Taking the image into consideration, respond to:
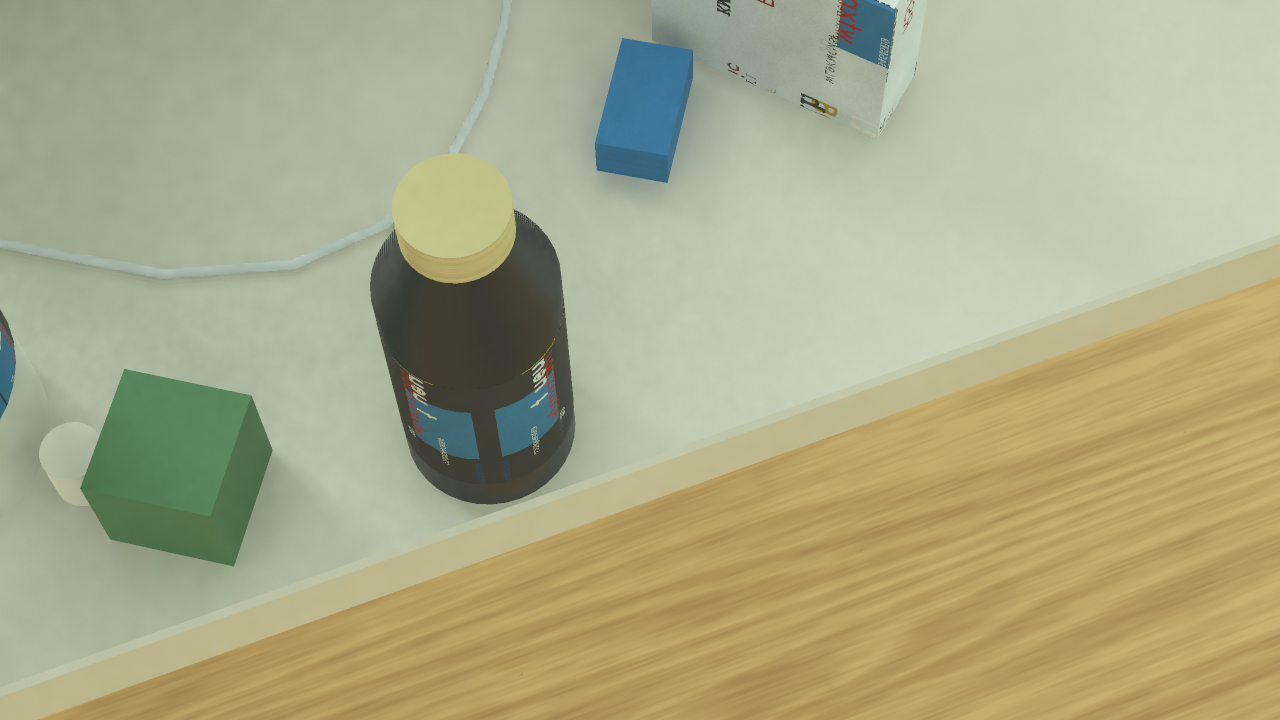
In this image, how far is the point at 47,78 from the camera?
2.443ft

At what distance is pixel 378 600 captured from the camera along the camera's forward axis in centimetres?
145.0

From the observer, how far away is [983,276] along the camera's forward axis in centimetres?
70.7

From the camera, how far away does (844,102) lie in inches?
28.35

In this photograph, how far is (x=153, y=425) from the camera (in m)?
0.647

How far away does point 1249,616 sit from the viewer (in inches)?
56.57

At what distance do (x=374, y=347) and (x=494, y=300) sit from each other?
12.4cm

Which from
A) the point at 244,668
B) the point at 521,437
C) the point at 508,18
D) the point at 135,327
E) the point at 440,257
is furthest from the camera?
the point at 244,668

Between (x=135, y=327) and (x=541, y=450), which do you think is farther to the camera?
(x=135, y=327)

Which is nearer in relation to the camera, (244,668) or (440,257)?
(440,257)

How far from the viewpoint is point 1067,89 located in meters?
0.737

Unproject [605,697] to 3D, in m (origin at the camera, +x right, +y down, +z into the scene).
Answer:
(-0.021, 0.208, 1.420)

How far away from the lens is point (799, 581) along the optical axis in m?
1.452

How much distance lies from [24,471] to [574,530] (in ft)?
2.662

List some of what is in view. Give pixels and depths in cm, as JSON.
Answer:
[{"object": "cube", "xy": [178, 467], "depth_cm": 64.1}, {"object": "cap", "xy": [68, 458], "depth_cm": 66.3}]

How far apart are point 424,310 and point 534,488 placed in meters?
0.106

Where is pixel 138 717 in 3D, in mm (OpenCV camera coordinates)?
(-309, 220, 1419)

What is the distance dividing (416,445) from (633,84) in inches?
5.55
